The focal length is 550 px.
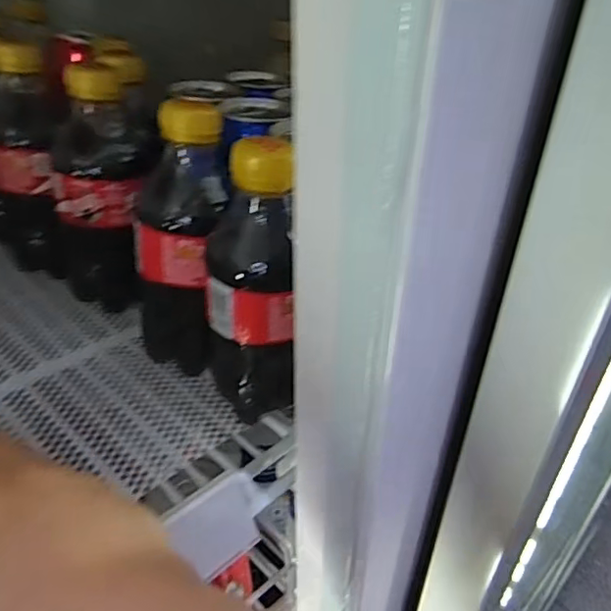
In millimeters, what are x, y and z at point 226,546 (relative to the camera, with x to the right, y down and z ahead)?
(-35, 116, 268)

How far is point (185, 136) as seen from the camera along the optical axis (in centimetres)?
30.6

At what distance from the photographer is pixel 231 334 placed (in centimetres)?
29.0

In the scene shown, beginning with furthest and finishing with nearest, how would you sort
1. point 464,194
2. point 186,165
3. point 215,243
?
1. point 186,165
2. point 215,243
3. point 464,194

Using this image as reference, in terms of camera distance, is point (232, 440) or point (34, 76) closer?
point (232, 440)

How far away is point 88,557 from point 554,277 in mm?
189

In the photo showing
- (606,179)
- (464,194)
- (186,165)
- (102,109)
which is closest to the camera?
(606,179)

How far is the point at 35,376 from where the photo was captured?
1.221 ft

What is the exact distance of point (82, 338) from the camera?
1.326ft

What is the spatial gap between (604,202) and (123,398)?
11.53 inches

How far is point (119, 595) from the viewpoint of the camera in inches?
7.94

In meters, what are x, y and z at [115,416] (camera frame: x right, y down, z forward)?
(-0.107, 0.066, 0.342)

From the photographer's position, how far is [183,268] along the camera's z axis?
31.9 cm

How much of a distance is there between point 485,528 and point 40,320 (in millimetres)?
332

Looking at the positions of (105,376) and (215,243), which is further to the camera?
(105,376)

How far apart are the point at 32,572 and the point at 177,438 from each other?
132 millimetres

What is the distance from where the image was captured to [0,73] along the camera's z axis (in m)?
0.396

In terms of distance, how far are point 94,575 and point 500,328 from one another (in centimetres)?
17.0

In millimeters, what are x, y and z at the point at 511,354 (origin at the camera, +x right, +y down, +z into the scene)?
(81, 19, 204)

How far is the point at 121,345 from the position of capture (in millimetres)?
396

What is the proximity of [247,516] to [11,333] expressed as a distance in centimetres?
22.7

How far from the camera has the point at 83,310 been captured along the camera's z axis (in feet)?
1.404

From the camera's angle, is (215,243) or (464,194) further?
(215,243)
